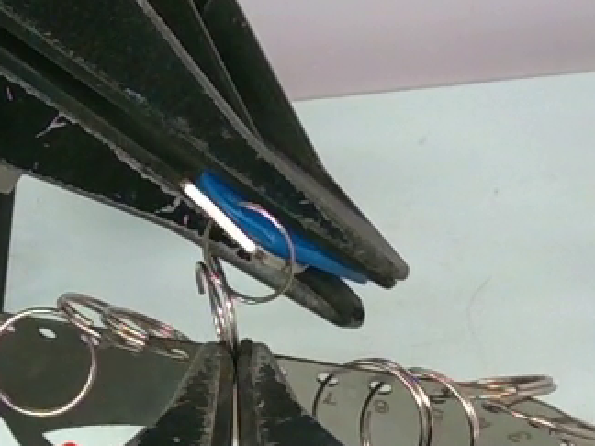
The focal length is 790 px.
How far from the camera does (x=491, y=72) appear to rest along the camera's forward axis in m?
0.796

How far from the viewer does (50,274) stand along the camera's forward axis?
53.8cm

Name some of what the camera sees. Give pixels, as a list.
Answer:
- small split ring (221, 292)

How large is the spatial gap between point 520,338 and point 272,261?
39.6 centimetres

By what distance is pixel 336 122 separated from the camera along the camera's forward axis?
672 mm

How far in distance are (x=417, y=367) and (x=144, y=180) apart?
0.370 metres

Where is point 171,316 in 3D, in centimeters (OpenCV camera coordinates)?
(-8.3, 6.2, 51.1)

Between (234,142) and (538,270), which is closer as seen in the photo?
(234,142)

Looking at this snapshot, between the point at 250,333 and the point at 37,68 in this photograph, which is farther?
the point at 250,333

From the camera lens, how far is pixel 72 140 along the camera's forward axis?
0.131m

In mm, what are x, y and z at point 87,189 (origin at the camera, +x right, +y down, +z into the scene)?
(-37, -6, 137)

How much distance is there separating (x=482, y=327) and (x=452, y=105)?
245 mm

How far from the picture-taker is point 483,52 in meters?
0.778

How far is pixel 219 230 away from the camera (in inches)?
5.61

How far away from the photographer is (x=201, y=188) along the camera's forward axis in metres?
0.135

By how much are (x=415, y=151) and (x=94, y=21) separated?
537 mm

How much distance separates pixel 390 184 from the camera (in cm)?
61.3

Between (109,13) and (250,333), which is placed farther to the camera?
(250,333)
